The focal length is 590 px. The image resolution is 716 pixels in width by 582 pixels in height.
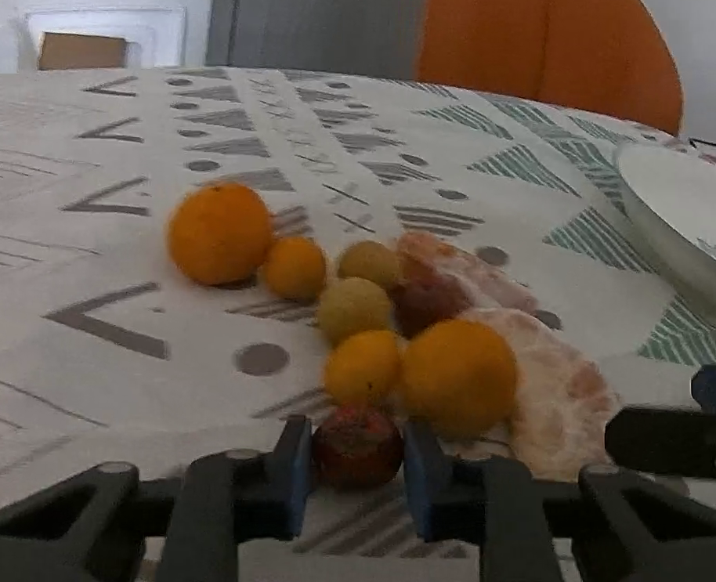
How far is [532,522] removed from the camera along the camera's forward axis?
0.078 meters

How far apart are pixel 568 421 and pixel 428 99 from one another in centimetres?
34.6

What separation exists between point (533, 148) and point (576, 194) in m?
0.067

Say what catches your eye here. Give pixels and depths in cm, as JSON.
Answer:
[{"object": "smaller orange", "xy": [363, 366], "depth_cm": 18.1}, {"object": "big orange", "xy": [220, 233], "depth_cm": 21.5}, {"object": "small dark-red round fruit", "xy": [357, 447], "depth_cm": 13.9}]

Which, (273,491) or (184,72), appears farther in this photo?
(184,72)

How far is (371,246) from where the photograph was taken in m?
0.230

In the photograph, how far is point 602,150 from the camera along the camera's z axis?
1.494ft

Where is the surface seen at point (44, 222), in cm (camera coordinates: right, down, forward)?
(-14.2, -3.1, 23.6)

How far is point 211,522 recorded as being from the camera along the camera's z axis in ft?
0.253

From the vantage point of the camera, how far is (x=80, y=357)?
0.180m

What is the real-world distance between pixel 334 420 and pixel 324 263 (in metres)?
0.094

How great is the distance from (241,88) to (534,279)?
26.3 centimetres

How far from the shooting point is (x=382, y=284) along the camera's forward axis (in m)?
0.222

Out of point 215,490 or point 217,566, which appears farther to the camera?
point 215,490

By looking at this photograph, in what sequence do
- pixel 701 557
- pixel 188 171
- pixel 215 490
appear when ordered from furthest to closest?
pixel 188 171
pixel 215 490
pixel 701 557

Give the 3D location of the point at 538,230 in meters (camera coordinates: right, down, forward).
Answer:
(0.099, -0.033, 0.309)

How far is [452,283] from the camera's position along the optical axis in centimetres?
23.8

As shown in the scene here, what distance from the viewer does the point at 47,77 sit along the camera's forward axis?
0.389m
